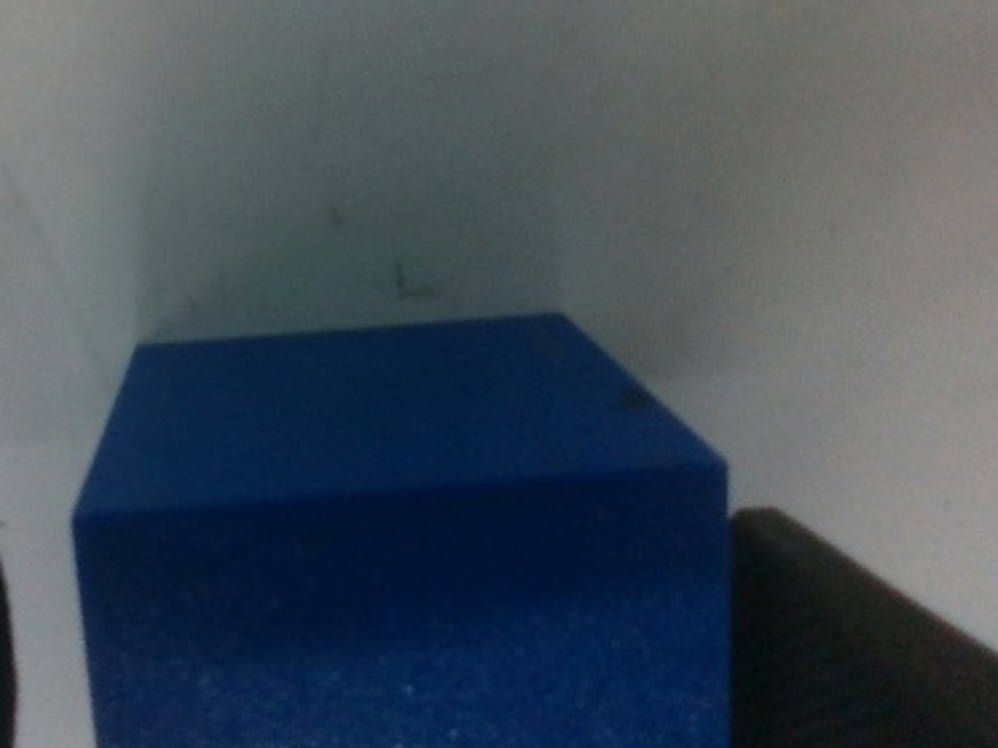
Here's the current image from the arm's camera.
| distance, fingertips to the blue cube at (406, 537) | 2.7 centimeters |
